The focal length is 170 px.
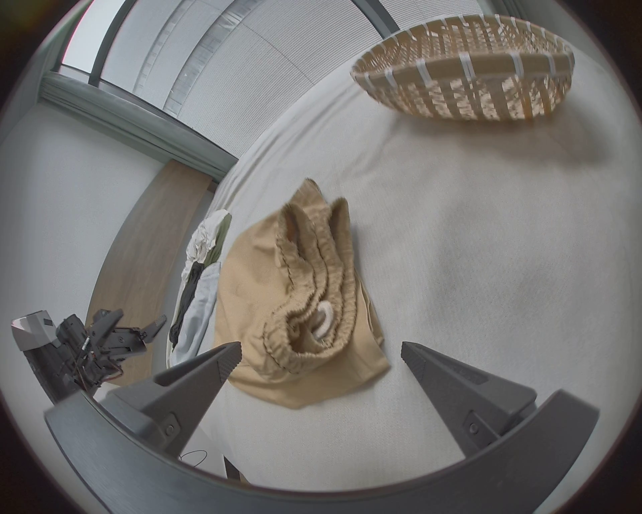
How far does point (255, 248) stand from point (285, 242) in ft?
0.335

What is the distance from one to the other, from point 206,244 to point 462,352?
653 mm

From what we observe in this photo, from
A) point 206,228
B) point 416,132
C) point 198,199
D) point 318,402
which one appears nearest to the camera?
point 318,402

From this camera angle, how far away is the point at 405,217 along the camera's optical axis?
133 mm

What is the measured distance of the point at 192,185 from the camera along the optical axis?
1054 mm

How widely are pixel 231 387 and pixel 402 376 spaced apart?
26.8 centimetres

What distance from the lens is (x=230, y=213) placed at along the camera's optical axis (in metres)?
0.561

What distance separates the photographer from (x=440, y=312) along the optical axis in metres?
0.094

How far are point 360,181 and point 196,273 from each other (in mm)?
562

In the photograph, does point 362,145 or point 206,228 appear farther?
point 206,228

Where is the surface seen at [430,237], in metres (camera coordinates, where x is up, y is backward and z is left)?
(0.015, -0.113, -0.080)

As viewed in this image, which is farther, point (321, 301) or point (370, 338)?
point (321, 301)

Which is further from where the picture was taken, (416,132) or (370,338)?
(416,132)

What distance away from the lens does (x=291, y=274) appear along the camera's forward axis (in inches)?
6.08

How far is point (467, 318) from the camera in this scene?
81 mm

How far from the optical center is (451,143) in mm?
116

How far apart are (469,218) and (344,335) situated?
0.395 ft

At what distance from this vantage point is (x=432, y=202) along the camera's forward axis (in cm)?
11.8

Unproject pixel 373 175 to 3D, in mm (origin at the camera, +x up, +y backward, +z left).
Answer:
(90, -174, -58)

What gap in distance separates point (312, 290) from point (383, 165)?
150 millimetres

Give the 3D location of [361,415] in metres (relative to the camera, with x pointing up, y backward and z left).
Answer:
(-0.117, -0.099, -0.031)

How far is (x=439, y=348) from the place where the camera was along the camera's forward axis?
86 millimetres

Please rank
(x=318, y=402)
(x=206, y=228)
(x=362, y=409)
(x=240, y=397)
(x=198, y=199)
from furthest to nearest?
(x=198, y=199) > (x=206, y=228) > (x=240, y=397) > (x=318, y=402) > (x=362, y=409)
